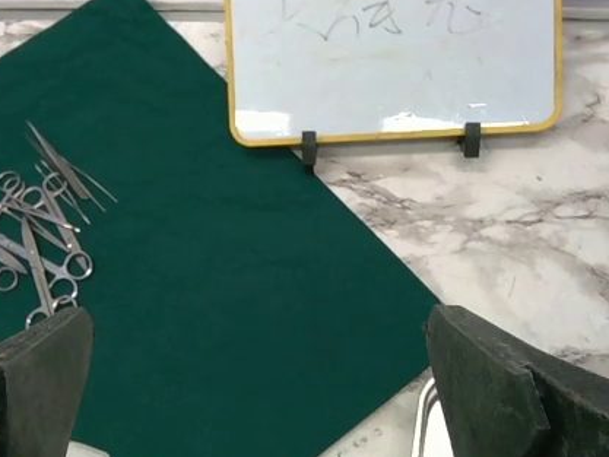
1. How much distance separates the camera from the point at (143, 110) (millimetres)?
625 mm.
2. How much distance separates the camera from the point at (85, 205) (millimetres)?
576 mm.
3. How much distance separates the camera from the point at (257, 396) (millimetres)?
459 mm.
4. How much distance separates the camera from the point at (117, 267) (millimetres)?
536 mm.
